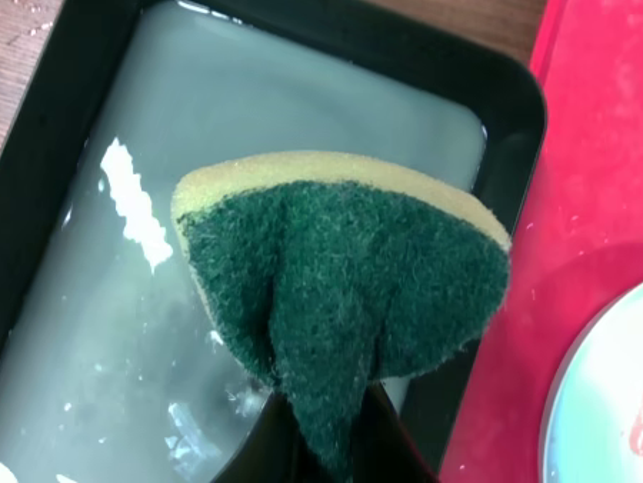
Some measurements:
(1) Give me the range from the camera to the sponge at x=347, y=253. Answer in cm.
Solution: Approximately 6.7 centimetres
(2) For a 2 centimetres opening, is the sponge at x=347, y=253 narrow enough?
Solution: No
